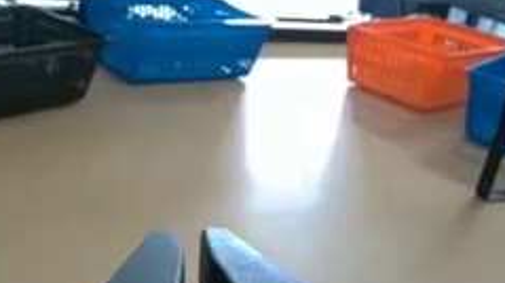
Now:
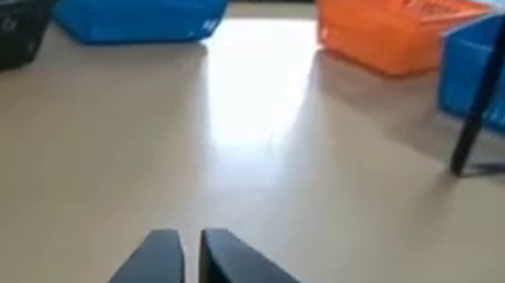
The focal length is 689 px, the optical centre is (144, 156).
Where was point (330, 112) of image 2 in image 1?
[363, 144]
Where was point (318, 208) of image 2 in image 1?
[350, 230]
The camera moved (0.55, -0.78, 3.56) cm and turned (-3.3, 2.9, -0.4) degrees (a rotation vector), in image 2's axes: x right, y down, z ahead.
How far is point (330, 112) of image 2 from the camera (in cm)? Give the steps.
Match in image 1: (363, 144)
Lens distortion: small
With the camera's turn undone = (363, 144) rotated by (3.3, -2.9, 0.4) degrees = (326, 106)
Parallax in y = 106 − 112 = -6 px, too small to triangulate
Depth by eye ≈ 51.3 cm
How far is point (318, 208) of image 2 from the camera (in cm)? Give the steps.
Match in image 1: (350, 230)
Lens distortion: small
With the camera's turn undone = (350, 230) rotated by (3.3, -2.9, 0.4) degrees = (311, 191)
Parallax in y = 191 − 208 = -17 px
Pixels from centre = 191 − 156 = 35 px
Depth = (focal length × move down − pixels from centre × move ahead) / parallax = (689 × (-0.78) − 35 × 3.56) / (-17) = (-537.42 − 124.6) / (-17) = -662.02 / (-17) = 38.9 cm
